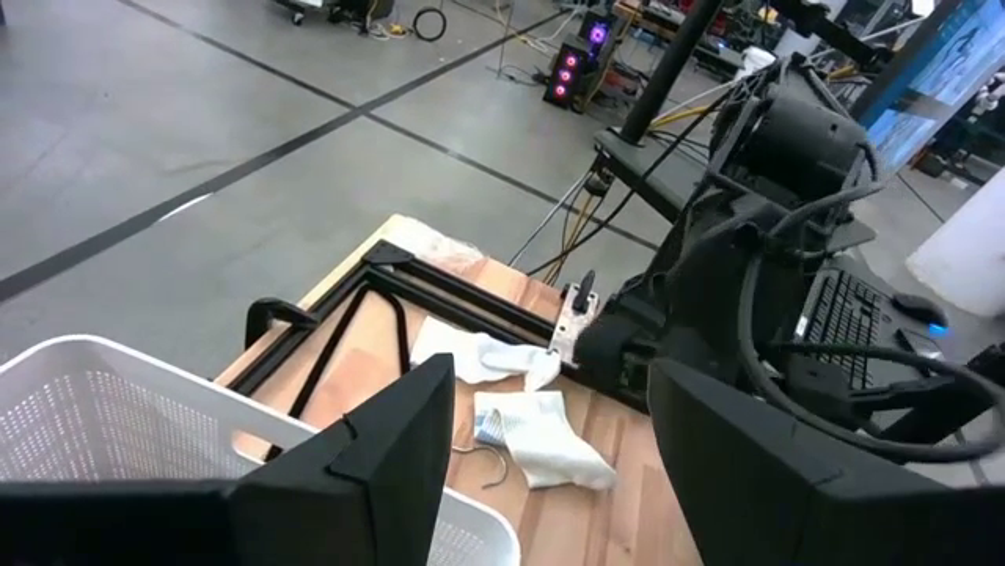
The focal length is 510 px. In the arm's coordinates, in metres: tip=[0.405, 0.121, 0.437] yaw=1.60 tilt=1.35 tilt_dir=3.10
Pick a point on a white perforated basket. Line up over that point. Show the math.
White perforated basket: at (110, 415)
Spot straight below the gripper: below the image
Gap right in the image: about -0.236 m
Gap up in the image: about 0.189 m
Image right, in the arm's axes = (cos(yaw), sin(yaw)) = (cos(1.60), sin(1.60)) = (-0.029, 1.000)
Image up, in the arm's axes = (-sin(yaw), cos(yaw)) = (-1.000, -0.029)
Move = gap right * image right + gap up * image up = -0.236 * (-0.029, 1.000) + 0.189 * (-1.000, -0.029) = (-0.182, -0.241) m
New position = tip + move = (0.405, 0.121) + (-0.182, -0.241) = (0.223, -0.120) m
Distance to move = sqrt((-0.182)^2 + (-0.241)^2) = 0.302 m
Lined up already (within 0.02 m)? 0.302 >= 0.02, so no
